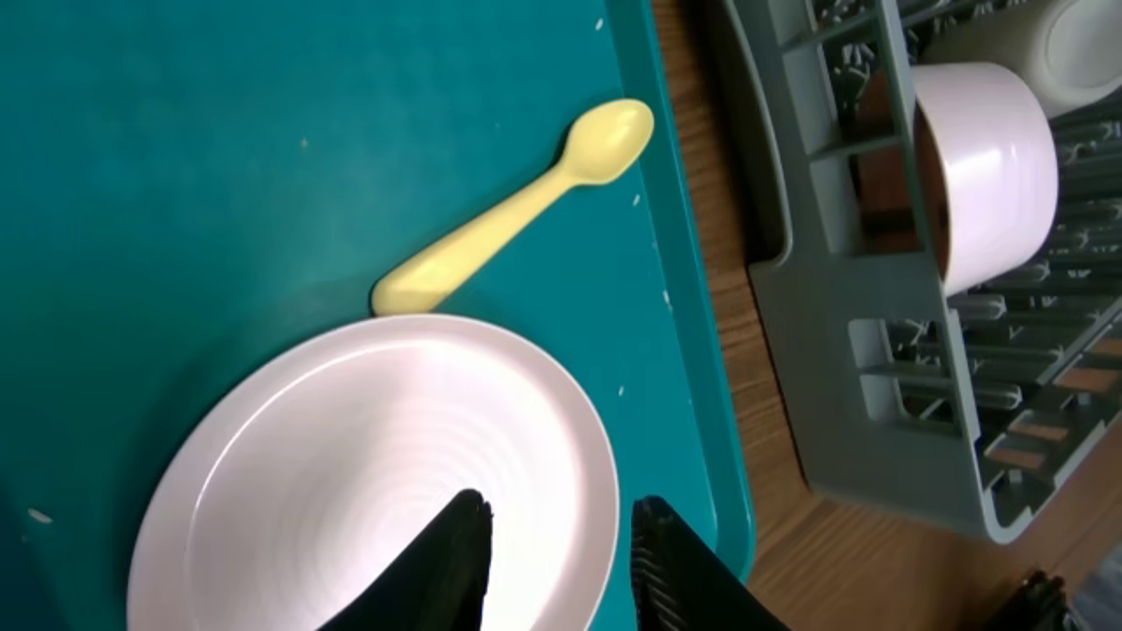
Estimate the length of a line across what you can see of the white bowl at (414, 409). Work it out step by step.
Physical span ≈ 17.5 cm
Edges: (166, 474), (615, 471)
Apparent span = √((615 − 166)² + (474 − 471)²) = 449 px
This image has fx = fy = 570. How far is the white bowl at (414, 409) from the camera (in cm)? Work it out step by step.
Distance from the camera = focal length × physical span / apparent span = 570 × 17.5 / 449 = 22.2 cm
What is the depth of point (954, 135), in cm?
22.8
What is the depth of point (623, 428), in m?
0.292
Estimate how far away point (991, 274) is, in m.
0.257
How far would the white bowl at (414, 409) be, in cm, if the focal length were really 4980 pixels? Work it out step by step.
Distance from the camera = focal length × physical span / apparent span = 4980 × 17.5 / 449 = 194.1 cm
